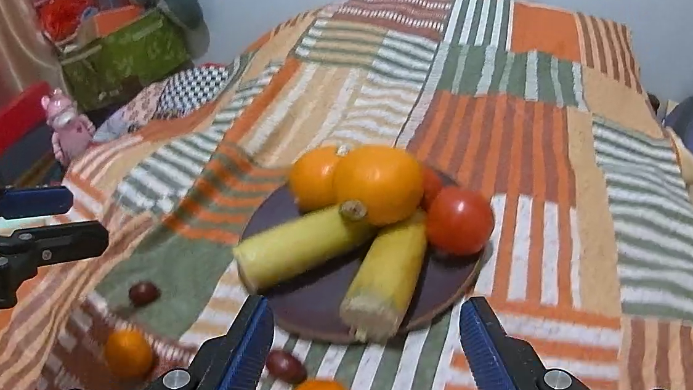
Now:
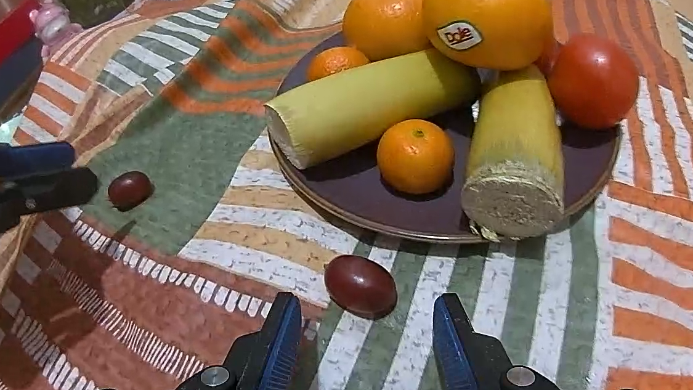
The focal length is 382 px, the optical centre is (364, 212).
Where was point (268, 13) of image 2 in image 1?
[242, 156]
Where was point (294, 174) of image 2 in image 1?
[251, 291]
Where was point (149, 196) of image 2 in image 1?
[157, 299]
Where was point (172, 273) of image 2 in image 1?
[175, 352]
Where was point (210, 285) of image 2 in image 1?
hidden
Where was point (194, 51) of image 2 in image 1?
[187, 184]
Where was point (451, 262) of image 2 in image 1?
[342, 352]
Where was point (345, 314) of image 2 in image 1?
[276, 381]
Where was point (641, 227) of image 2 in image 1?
hidden
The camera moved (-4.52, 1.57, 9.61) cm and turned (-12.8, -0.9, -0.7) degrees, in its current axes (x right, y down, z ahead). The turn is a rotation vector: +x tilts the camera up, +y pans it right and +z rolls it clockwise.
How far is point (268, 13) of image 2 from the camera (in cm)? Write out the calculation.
Match in image 1: (242, 156)
Lens distortion: too large to triangulate
Estimated depth ≈ 27.8 cm
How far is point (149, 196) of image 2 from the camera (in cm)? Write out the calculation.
Match in image 1: (157, 299)
Lens distortion: too large to triangulate
Estimated depth ≈ 19.6 cm
